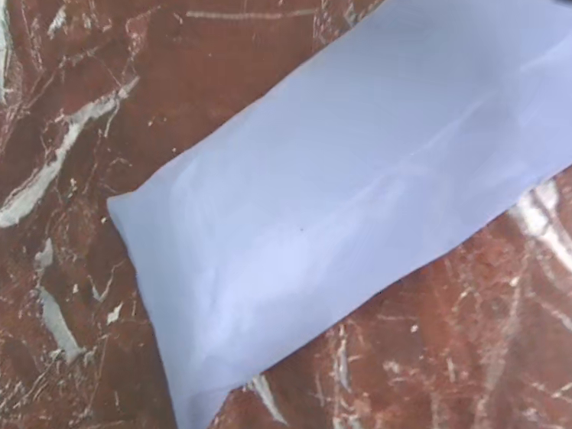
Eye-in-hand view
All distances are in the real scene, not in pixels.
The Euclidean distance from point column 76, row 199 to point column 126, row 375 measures 7.3 cm.
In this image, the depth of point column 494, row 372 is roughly 16.3 cm.
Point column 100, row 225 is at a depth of 21.9 cm.
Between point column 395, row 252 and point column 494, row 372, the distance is 4.5 cm.
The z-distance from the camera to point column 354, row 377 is 17.6 cm.
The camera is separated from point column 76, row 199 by 22.5 cm.
